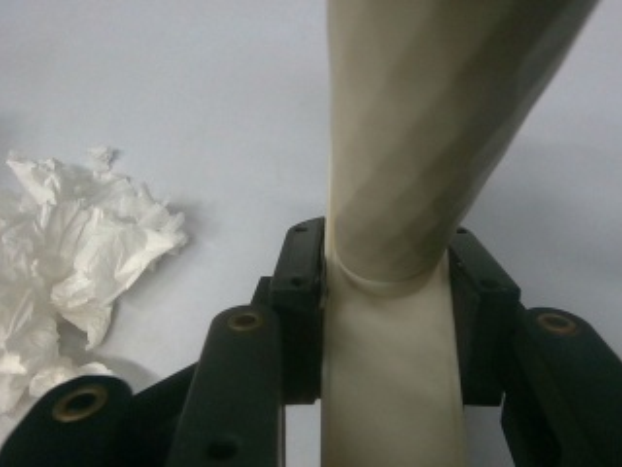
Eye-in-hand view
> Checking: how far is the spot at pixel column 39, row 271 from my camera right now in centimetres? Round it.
19 cm
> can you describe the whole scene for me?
a black two-jaw gripper is holding a smooth, cream-coloured object that widens toward the top of the view. some crumpled white, papery material lies off to the left. the surface behind it all is plain and pale grey-white.
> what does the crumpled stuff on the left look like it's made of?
thin white paper, like tissue
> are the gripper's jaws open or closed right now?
closed around a pale object
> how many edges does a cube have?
a cube has 12 edges.
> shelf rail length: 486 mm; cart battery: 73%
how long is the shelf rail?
the shelf rail is 486 mm long.
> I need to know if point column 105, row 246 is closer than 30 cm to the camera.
yep
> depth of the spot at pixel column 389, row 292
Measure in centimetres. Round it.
8 cm
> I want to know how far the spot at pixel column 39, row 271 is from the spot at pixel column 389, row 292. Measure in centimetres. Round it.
17 cm
